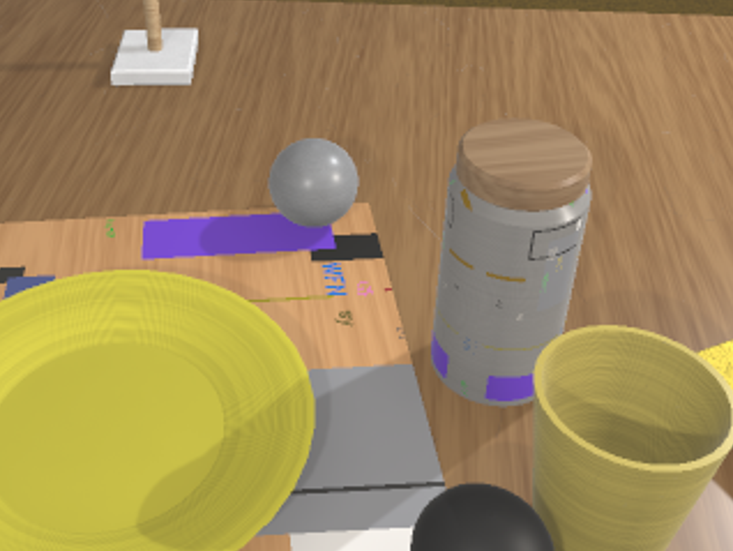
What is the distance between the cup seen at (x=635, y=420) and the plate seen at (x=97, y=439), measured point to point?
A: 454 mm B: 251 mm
B
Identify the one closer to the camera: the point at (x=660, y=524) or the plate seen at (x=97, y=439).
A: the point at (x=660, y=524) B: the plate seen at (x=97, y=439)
A
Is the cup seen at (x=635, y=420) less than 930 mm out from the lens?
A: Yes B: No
A
